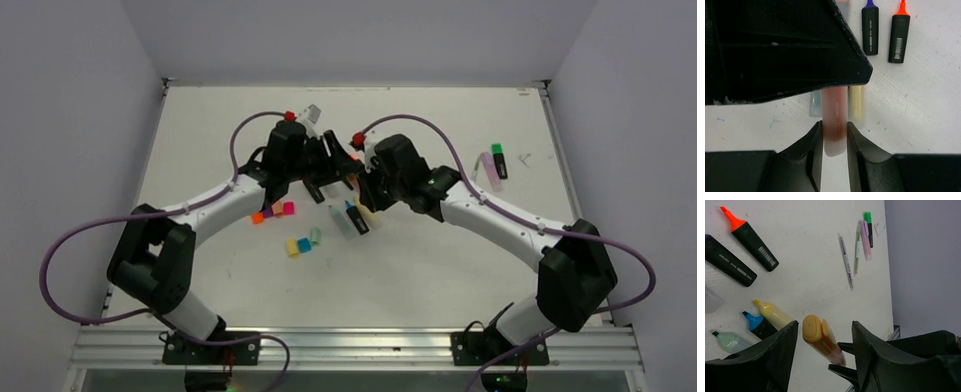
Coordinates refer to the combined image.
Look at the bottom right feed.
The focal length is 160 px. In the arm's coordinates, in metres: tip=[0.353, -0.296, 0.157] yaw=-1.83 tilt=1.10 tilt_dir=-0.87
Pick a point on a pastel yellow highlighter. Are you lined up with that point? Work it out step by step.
Pastel yellow highlighter: pixel (773, 314)
Where the gripper would land if lowered straight down: (762, 311)
Offset right in the picture ≈ 0.016 m
Offset up in the picture ≈ -0.005 m
Picture right, in the arm's axes = (cos(yaw), sin(yaw)) = (cos(-1.83), sin(-1.83)) = (-0.256, -0.967)
Picture up, in the arm's axes = (-sin(yaw), cos(yaw)) = (0.967, -0.256)
Move = offset right × picture right + offset up × picture up = 0.016 × (-0.256, -0.967) + (-0.005) × (0.967, -0.256) = (-0.009, -0.014) m
Goal = tip + move = (0.353, -0.296) + (-0.009, -0.014) = (0.344, -0.310) m
Length of the move = √((-0.009)² + (-0.014)²) = 0.017 m
Lined up (within 0.02 m)? 0.017 < 0.02, so yes
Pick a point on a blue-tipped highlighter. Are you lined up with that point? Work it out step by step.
Blue-tipped highlighter: pixel (757, 323)
Where the gripper would land if lowered straight down: (762, 311)
Offset right in the picture ≈ -0.010 m
Offset up in the picture ≈ -0.016 m
Picture right, in the arm's axes = (cos(yaw), sin(yaw)) = (cos(-1.83), sin(-1.83)) = (-0.256, -0.967)
Picture up, in the arm's axes = (-sin(yaw), cos(yaw)) = (0.967, -0.256)
Move = offset right × picture right + offset up × picture up = -0.010 × (-0.256, -0.967) + (-0.016) × (0.967, -0.256) = (-0.013, 0.014) m
Goal = tip + move = (0.353, -0.296) + (-0.013, 0.014) = (0.340, -0.282) m
Length of the move = √((-0.013)² + 0.014²) = 0.019 m
Lined up (within 0.02 m)? 0.019 < 0.02, so yes
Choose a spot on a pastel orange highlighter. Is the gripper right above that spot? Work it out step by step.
Pastel orange highlighter: pixel (833, 351)
Where the gripper would land if lowered straight down: (762, 311)
Offset right in the picture ≈ 0.004 m
Offset up in the picture ≈ -0.027 m
Picture right, in the arm's axes = (cos(yaw), sin(yaw)) = (cos(-1.83), sin(-1.83)) = (-0.256, -0.967)
Picture up, in the arm's axes = (-sin(yaw), cos(yaw)) = (0.967, -0.256)
Move = offset right × picture right + offset up × picture up = 0.004 × (-0.256, -0.967) + (-0.027) × (0.967, -0.256) = (-0.027, 0.003) m
Goal = tip + move = (0.353, -0.296) + (-0.027, 0.003) = (0.326, -0.293) m
Length of the move = √((-0.027)² + 0.003²) = 0.027 m
Lined up (within 0.02 m)? 0.027 ≥ 0.02, so no
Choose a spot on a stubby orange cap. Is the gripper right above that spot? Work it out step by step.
Stubby orange cap: pixel (812, 329)
Where the gripper would land if lowered straight down: (762, 311)
Offset right in the picture ≈ -0.029 m (measured parallel to the ground, though from here the point appears right of the landing spot)
Offset up in the picture ≈ 0.002 m
Picture right, in the arm's axes = (cos(yaw), sin(yaw)) = (cos(-1.83), sin(-1.83)) = (-0.256, -0.967)
Picture up, in the arm's axes = (-sin(yaw), cos(yaw)) = (0.967, -0.256)
Move = offset right × picture right + offset up × picture up = -0.029 × (-0.256, -0.967) + 0.002 × (0.967, -0.256) = (0.009, 0.028) m
Goal = tip + move = (0.353, -0.296) + (0.009, 0.028) = (0.362, -0.268) m
Length of the move = √(0.009² + 0.028²) = 0.029 m
Lined up (within 0.02 m)? 0.029 ≥ 0.02, so no
